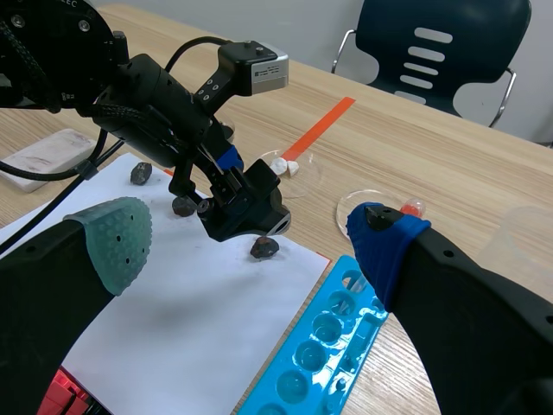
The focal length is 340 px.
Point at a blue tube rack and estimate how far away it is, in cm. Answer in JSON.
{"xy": [333, 346], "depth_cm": 27.4}
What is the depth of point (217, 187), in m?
0.25
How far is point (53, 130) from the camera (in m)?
0.47
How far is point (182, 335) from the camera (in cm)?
28.8
